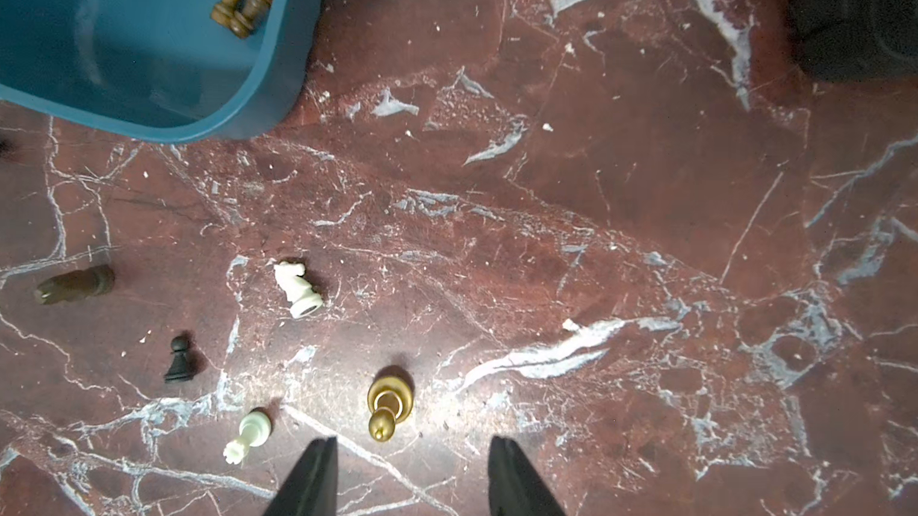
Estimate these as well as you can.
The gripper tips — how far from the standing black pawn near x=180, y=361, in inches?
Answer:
7.7 in
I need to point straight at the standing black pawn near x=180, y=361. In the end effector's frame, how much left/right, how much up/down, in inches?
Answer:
Left: 5.3 in, down: 3.3 in
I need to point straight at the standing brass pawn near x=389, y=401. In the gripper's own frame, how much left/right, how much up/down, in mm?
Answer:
Left: 12 mm, down: 88 mm
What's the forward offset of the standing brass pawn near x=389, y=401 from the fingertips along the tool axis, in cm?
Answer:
9.5 cm
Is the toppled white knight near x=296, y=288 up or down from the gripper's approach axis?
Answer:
Down
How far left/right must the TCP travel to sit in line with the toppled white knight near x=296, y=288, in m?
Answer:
Left: 0.064 m
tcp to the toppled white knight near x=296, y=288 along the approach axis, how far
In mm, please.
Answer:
125 mm
